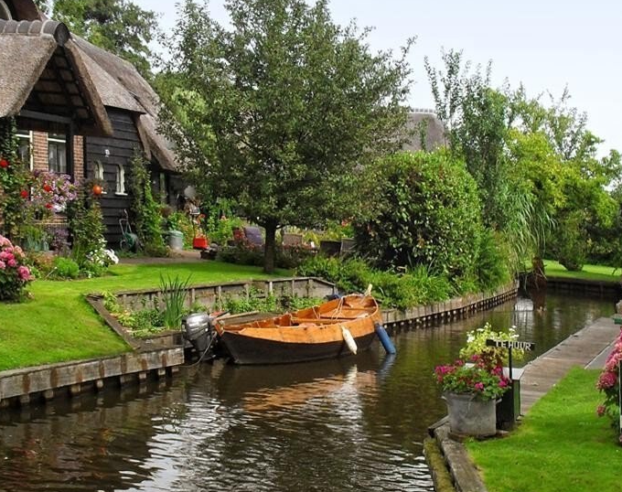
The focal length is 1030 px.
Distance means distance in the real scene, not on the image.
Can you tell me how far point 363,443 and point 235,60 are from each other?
18021mm

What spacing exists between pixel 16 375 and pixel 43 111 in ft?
42.4

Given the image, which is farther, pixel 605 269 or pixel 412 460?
pixel 605 269

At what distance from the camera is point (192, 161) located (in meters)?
29.7

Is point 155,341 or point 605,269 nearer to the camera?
point 155,341

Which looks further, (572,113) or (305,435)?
(572,113)

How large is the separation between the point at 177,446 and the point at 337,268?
1556cm

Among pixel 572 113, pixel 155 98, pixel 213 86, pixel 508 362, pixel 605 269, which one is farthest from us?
pixel 572 113

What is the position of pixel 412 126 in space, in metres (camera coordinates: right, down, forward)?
(5.37, -6.34, 54.33)

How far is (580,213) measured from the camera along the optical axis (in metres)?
48.8

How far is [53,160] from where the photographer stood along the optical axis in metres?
29.8

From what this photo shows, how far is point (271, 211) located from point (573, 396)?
636 inches

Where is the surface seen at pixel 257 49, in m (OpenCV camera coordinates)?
(-1.47, -5.45, 28.85)

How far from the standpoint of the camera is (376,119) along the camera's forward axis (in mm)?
28823

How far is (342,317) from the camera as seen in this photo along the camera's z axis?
74.3 ft

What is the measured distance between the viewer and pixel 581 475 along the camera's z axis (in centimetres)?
891

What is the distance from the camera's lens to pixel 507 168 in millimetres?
39533

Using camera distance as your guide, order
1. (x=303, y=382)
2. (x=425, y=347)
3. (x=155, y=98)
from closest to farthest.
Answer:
(x=303, y=382), (x=425, y=347), (x=155, y=98)

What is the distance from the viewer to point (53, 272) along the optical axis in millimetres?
22216

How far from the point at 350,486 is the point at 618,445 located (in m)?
2.92

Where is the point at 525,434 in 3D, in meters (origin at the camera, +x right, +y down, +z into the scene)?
(2.23, 1.96, 10.50)

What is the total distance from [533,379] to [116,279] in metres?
11.4

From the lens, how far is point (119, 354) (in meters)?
17.3
